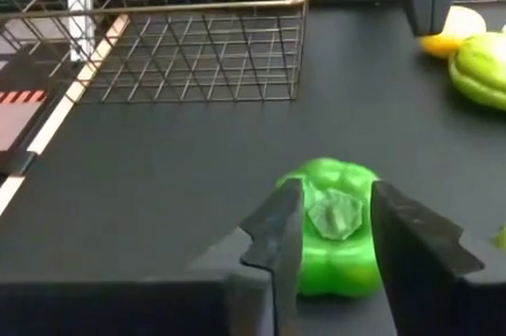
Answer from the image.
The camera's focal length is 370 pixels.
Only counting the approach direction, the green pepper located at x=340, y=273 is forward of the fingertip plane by 5.6 centimeters.
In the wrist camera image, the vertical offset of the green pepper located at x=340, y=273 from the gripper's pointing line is 7.9 centimeters down.
